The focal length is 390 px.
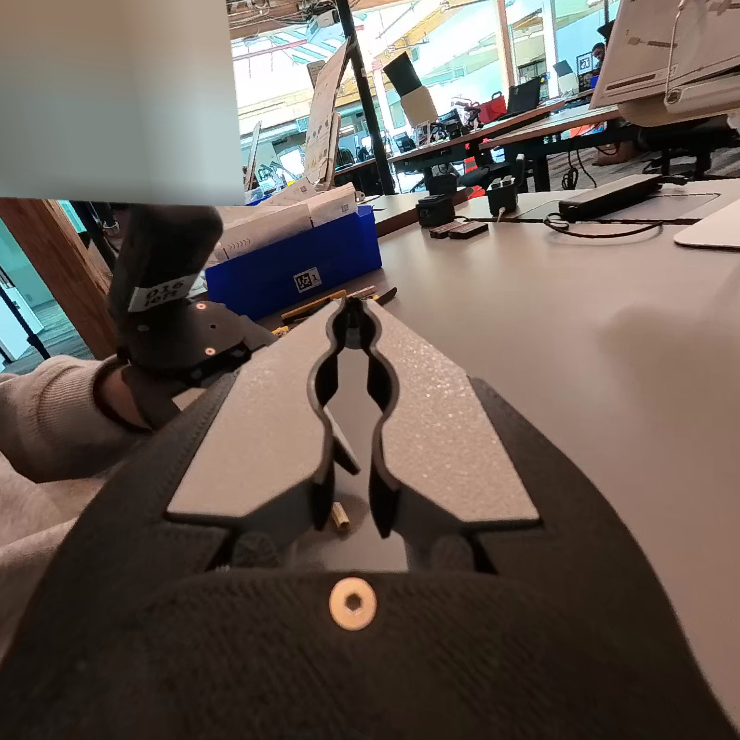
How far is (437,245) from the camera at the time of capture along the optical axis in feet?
2.198

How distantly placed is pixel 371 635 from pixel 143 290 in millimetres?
221

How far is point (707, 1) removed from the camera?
0.306 m

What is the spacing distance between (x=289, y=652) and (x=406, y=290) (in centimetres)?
49.4

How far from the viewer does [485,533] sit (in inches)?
2.60

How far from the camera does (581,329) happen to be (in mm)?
325

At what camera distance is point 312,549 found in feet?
0.730

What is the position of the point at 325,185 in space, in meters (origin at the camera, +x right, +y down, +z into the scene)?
(-0.146, -0.613, 1.215)

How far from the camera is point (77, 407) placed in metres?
0.275

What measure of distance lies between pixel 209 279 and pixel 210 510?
0.545 metres

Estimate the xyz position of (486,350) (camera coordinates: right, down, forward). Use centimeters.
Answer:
(10.0, -2.0, 33.9)

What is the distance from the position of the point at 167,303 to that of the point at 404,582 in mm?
245

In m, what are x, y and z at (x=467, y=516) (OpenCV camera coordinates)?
(0.016, 0.024, 0.067)

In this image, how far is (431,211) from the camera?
77.6cm

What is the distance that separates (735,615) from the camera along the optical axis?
0.150 metres

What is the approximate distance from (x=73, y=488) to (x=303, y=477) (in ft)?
0.852

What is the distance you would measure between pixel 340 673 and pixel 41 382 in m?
0.334

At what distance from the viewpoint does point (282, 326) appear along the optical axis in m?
0.552
